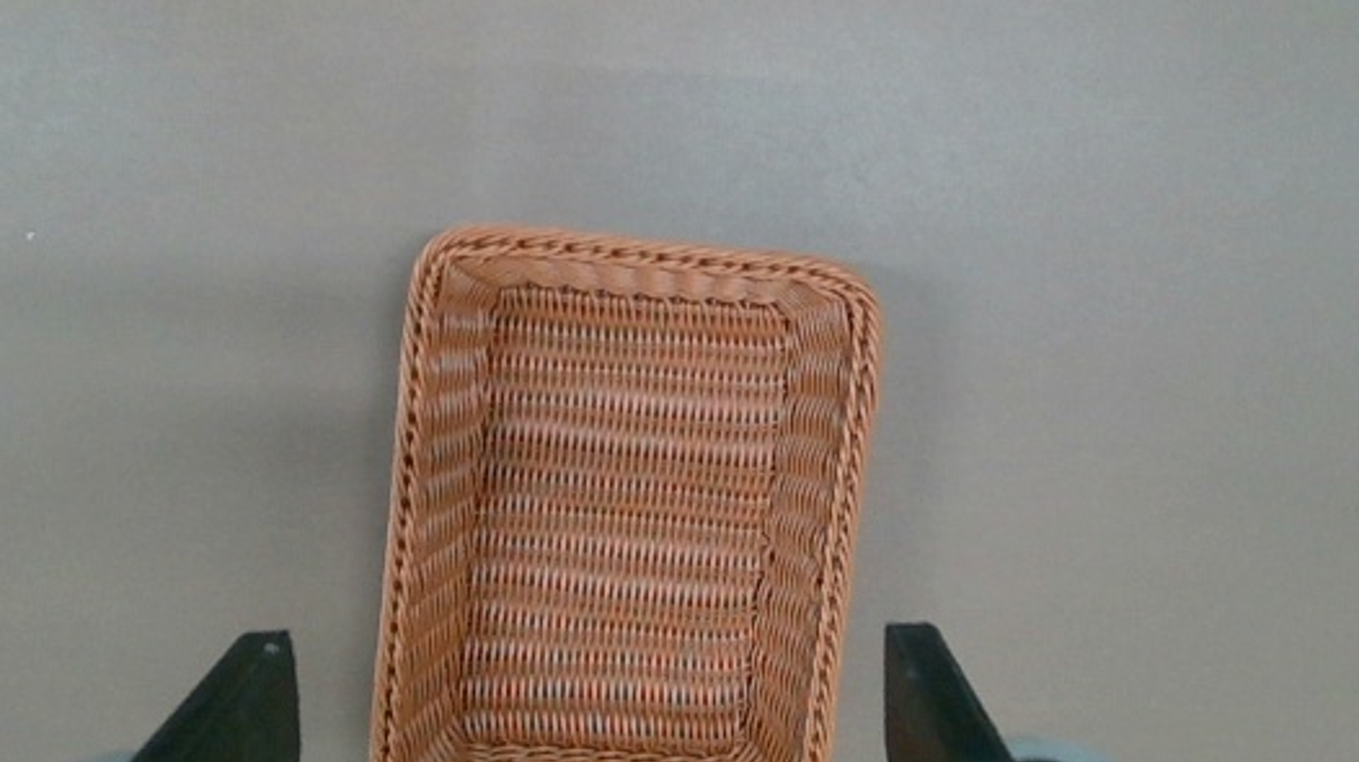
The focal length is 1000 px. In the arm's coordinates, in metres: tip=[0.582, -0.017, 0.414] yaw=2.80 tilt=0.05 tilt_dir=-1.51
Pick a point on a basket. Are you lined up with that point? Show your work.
Basket: at (636, 417)
Where the gripper would land: (646, 338)
Error right in the image ≈ -0.006 m
Error up in the image ≈ -0.045 m
Image right, in the arm's axes = (cos(yaw), sin(yaw)) = (cos(2.80), sin(2.80)) = (-0.942, 0.335)
Image up, in the arm's axes = (-sin(yaw), cos(yaw)) = (-0.335, -0.942)
Move = error right × image right + error up × image up = -0.006 × (-0.942, 0.335) + (-0.045) × (-0.335, -0.942) = (0.021, 0.040) m
Target = tip + move = (0.582, -0.017) + (0.021, 0.040) = (0.603, 0.023) m
Length of the move = √(0.021² + 0.040²) = 0.045 m
Lined up (within 0.02 m)? 0.045 ≥ 0.02, so no
